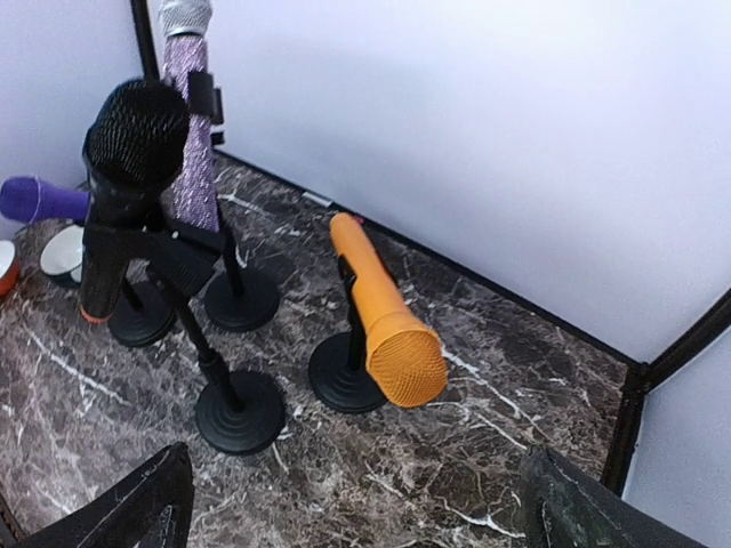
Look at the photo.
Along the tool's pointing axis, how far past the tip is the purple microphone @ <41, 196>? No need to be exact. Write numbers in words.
two hundred five millimetres
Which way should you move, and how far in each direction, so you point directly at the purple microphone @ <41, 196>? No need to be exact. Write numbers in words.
left: two hundred seventy-seven millimetres, up: thirty-six millimetres
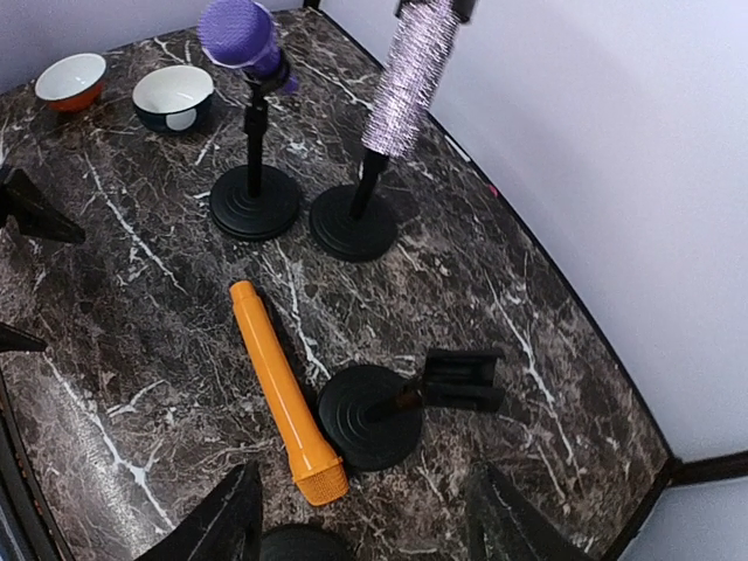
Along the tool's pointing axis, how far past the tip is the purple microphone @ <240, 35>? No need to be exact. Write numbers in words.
one hundred eighty-two millimetres
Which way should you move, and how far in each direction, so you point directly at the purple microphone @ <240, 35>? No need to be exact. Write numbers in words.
left: seventy-four millimetres, up: one hundred thirty-three millimetres
